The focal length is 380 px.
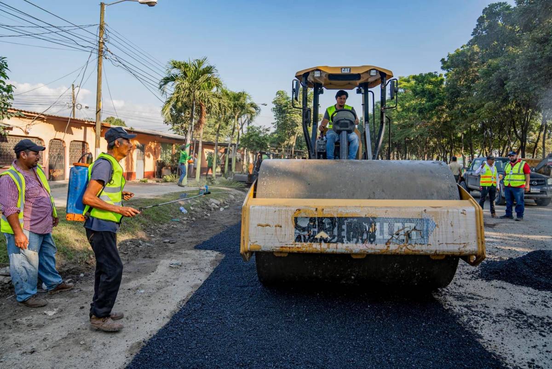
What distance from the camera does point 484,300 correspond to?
373cm

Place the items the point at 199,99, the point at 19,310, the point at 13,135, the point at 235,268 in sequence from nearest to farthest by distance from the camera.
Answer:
the point at 19,310
the point at 235,268
the point at 13,135
the point at 199,99

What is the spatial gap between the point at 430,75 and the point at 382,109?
23.2 meters

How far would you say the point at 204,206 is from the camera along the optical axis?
10422 millimetres

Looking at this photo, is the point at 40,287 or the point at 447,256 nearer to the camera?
the point at 447,256

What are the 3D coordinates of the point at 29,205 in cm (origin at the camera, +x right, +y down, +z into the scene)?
(-245, 21, 372)

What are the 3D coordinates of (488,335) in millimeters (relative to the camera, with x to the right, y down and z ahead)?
(1669, 1184, 2951)

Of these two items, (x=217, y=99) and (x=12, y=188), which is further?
(x=217, y=99)

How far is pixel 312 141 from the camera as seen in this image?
5.48 meters

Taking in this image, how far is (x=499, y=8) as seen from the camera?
20.5 m

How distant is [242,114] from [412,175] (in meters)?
20.5

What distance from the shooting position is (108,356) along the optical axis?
2.67 m

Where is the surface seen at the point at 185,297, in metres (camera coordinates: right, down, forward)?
(-0.92, 1.15, 3.82)

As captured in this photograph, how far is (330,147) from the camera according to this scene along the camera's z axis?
486 centimetres

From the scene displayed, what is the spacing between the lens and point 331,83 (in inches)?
229

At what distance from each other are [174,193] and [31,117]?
22.1ft

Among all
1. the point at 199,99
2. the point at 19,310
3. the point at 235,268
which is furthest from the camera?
the point at 199,99

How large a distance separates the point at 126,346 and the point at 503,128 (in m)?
28.1

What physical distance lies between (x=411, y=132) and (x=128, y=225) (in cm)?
2651

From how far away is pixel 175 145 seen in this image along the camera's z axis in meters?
24.8

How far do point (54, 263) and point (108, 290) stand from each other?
1384 mm

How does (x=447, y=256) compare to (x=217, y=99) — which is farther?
(x=217, y=99)

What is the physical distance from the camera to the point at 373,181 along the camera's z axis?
345 centimetres
